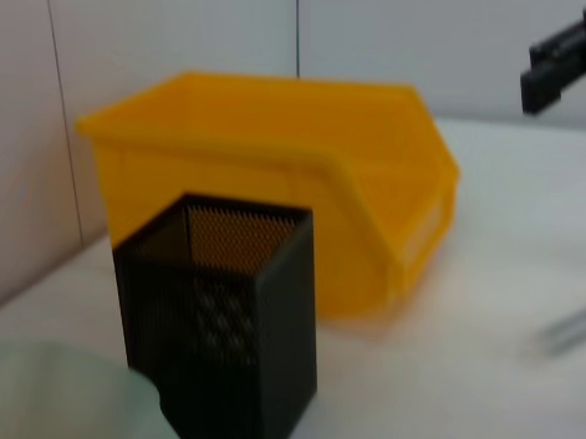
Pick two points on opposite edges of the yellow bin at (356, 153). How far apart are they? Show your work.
Real size ~ 23.7 cm
Edge pixels: (100, 185), (453, 207)
Apparent size = sqrt((453 - 100)**2 + (207 - 185)**2) = 354 px
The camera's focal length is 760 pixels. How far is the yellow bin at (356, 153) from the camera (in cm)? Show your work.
Depth = focal length * real size / apparent size = 760 * 23.7 / 354 = 50.9 cm
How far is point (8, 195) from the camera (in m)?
0.52
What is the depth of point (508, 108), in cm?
79.1
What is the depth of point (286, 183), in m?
0.43
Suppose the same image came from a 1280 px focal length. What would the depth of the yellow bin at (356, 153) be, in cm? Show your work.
Depth = focal length * real size / apparent size = 1280 * 23.7 / 354 = 85.7 cm
